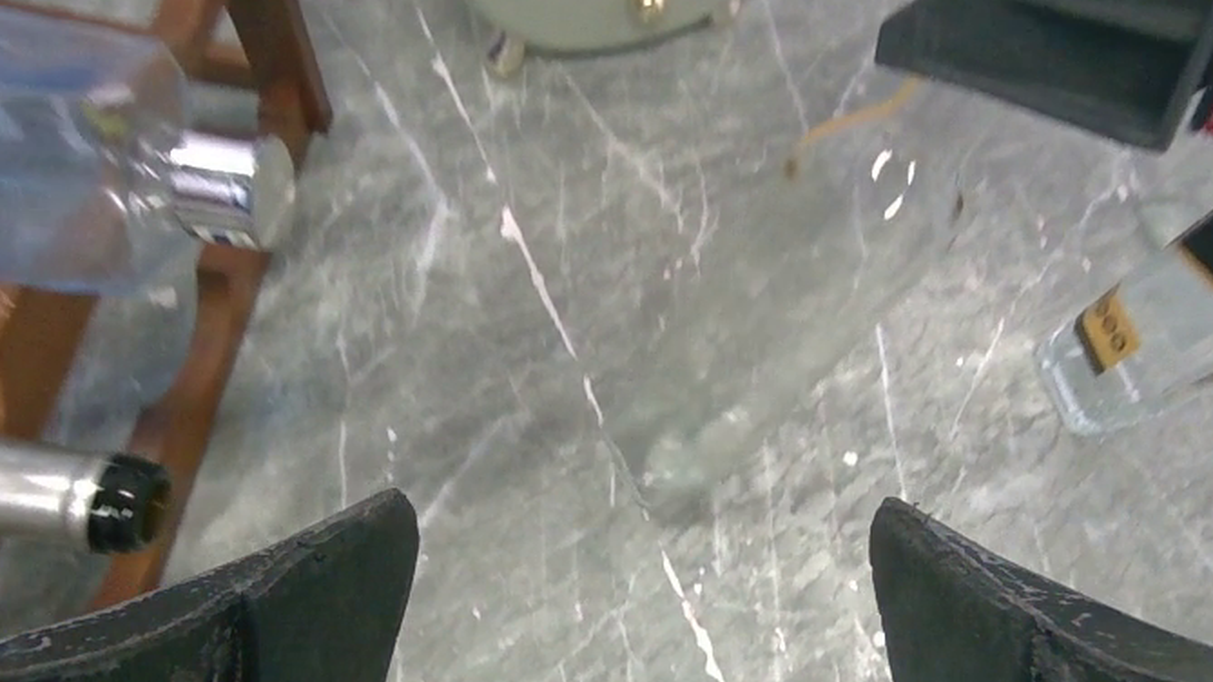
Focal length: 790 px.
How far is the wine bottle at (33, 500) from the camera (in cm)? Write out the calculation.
True size ≈ 2.5 cm
Edge pixels: (28, 535), (41, 445)
Size in pixels = √((41 − 28)² + (535 − 445)²) = 91 px
Depth = focal length × true size ÷ size in pixels = 790 × 2.5 ÷ 91 = 21.7 cm
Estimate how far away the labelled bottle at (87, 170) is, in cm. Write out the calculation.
True size ≈ 7.5 cm
Edge pixels: (70, 290), (109, 30)
Size in pixels = √((109 − 70)² + (290 − 30)²) = 263 px
Depth = focal length × true size ÷ size in pixels = 790 × 7.5 ÷ 263 = 22.5 cm
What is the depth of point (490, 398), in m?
0.40
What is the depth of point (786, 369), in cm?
43.2
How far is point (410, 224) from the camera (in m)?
0.43
